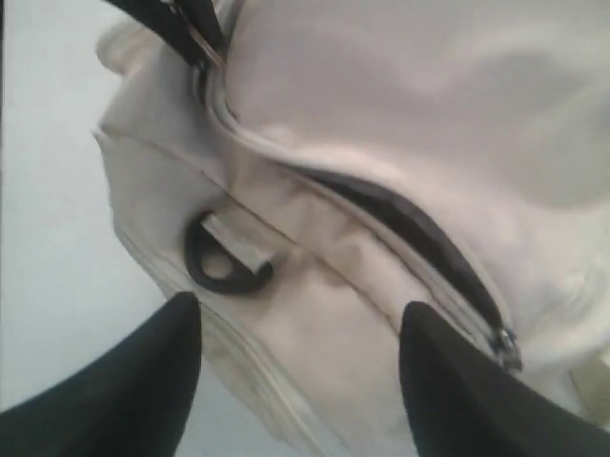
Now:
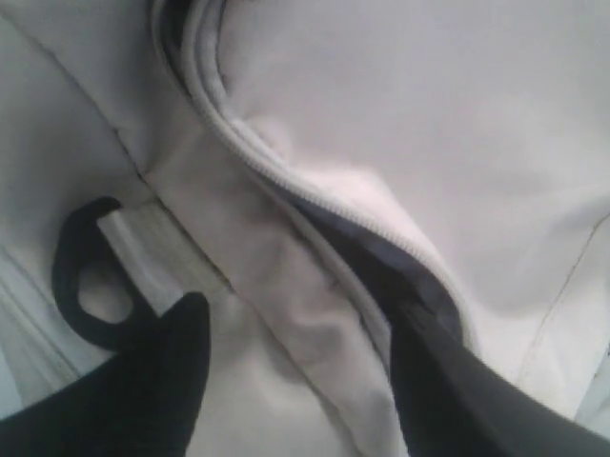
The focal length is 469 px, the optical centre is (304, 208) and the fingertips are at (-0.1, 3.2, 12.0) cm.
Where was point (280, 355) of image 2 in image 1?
[329, 273]
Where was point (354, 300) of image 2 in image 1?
[365, 224]
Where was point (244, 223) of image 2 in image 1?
[287, 199]
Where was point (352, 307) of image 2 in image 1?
[366, 229]
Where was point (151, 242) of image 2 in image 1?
[235, 227]
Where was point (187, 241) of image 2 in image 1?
[259, 221]
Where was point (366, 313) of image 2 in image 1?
[375, 229]
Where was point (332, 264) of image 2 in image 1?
[341, 205]
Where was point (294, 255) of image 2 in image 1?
[320, 208]
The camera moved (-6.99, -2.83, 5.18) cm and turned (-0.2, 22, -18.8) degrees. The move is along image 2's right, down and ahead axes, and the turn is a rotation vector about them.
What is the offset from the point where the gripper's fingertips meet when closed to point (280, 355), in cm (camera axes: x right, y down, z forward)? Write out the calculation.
Match in image 1: (329, 273)
Lens distortion: small
Without the rotation = (329, 273) rotated by (0.2, -22, 18.8) degrees = (122, 249)
Shift in x = 122 - 280 = -158 px
Pixels from centre = 122 - 304 = -182 px
Depth = (focal length * move right - pixels from centre * move ahead) / shift = (469 * (-6.99) - (-182) * 5.18) / (-158) = (-3278.31 - (-942.76)) / (-158) = -2335.55 / (-158) = 14.8 cm
Right of the camera = (x - centre x) * depth / focal length = (280 - 304) * 14.8 / 469 = -0.8 cm
Down from the camera = (y - centre y) * depth / focal length = (355 - 208) * 14.8 / 469 = 4.6 cm
Offset = (right, down, depth) - fingertips = (-0.8, 4.6, 14.8) - (-0.1, 3.2, 12.0) = (-0.7, 1.4, 2.8) cm
Would the fingertips close on that exact spot? no
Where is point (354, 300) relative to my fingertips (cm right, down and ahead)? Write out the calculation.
Match in image 1: (365, 224)
Lens distortion: small
Without the rotation = (365, 224) rotated by (0.2, -22, 18.8) degrees = (177, 212)
Shift in x = 177 - 354 = -177 px
Pixels from centre = 177 - 304 = -127 px
Depth = (focal length * move right - pixels from centre * move ahead) / shift = (469 * (-6.99) - (-127) * 5.18) / (-177) = (-3278.31 - (-657.86)) / (-177) = -2620.45 / (-177) = 14.8 cm
Right of the camera = (x - centre x) * depth / focal length = (354 - 304) * 14.8 / 469 = 1.6 cm
Down from the camera = (y - centre y) * depth / focal length = (300 - 208) * 14.8 / 469 = 2.9 cm
Offset = (right, down, depth) - fingertips = (1.6, 2.9, 14.8) - (-0.1, 3.2, 12.0) = (1.7, -0.3, 2.8) cm
Would the fingertips close on that exact spot? no
